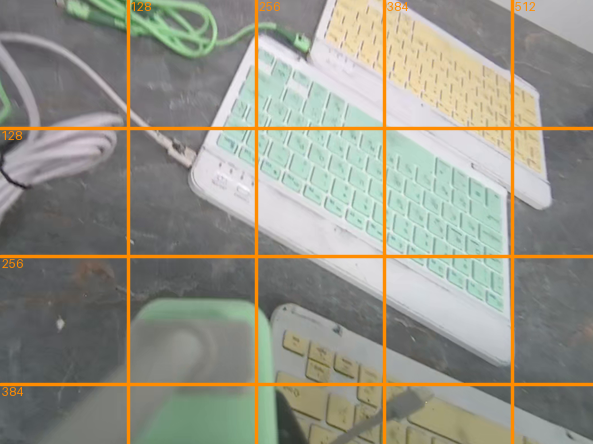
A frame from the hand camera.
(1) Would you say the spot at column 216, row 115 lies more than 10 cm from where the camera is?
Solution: Yes.
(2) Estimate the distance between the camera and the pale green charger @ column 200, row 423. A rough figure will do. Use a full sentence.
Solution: From the lens, the pale green charger @ column 200, row 423 is about 7 cm away.
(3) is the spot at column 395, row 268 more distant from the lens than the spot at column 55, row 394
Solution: Yes.
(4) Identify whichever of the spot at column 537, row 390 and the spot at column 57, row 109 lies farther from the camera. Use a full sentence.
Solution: Between the spot at column 537, row 390 and the spot at column 57, row 109, the one lying at greater depth is the spot at column 537, row 390.
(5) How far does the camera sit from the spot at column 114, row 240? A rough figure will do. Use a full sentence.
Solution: Relative to the camera, the spot at column 114, row 240 sits at a depth of 19 cm.
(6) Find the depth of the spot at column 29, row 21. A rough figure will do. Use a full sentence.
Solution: Measured from the camera, the spot at column 29, row 21 is 21 cm away.
